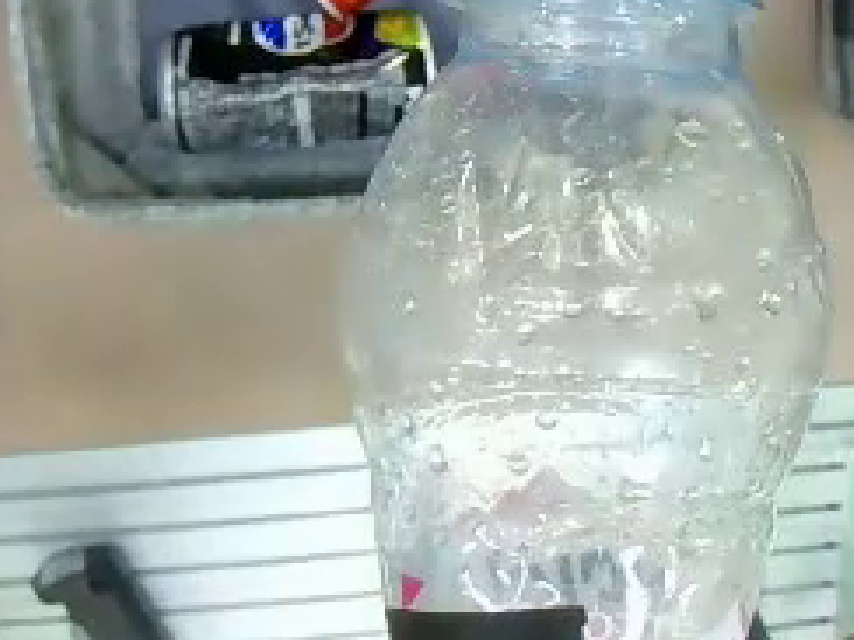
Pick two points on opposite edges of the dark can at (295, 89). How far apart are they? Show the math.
Actual size ≈ 5.5 cm
Edges: (293, 19), (298, 148)
Size in the image = sqrt((298 - 293)^2 + (148 - 19)^2) = 129 px
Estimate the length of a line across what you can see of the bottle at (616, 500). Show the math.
Actual size ≈ 3.5 cm
Edges: (376, 500), (771, 500)
Size in the image = 771 - 376 = 395 px
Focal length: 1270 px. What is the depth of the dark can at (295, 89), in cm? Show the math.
Depth = focal length * actual size / size in the image = 1270 * 5.5 / 129 = 54.1 cm
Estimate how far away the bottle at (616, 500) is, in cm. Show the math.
Depth = focal length * actual size / size in the image = 1270 * 3.5 / 395 = 11.3 cm
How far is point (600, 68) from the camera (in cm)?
10.8
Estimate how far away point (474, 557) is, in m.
0.108
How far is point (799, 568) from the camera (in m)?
0.849
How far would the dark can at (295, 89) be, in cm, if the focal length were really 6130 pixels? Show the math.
Depth = focal length * actual size / size in the image = 6130 * 5.5 / 129 = 261.4 cm
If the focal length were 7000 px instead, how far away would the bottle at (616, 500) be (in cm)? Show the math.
Depth = focal length * actual size / size in the image = 7000 * 3.5 / 395 = 62.0 cm
